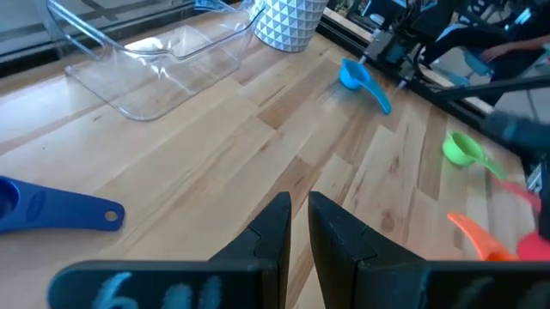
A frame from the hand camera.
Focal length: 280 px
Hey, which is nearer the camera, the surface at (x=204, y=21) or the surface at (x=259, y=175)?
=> The surface at (x=259, y=175)
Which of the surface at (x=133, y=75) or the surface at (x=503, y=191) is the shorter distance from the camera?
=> The surface at (x=133, y=75)
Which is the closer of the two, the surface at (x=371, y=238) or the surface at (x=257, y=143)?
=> The surface at (x=371, y=238)
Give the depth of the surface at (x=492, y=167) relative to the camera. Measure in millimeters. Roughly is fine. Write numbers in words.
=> Five hundred six millimetres
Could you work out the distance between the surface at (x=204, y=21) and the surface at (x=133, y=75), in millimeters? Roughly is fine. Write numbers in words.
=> Two hundred twenty-one millimetres
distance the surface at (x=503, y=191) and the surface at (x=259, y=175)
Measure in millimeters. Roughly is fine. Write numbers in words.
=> Four hundred seventy-three millimetres
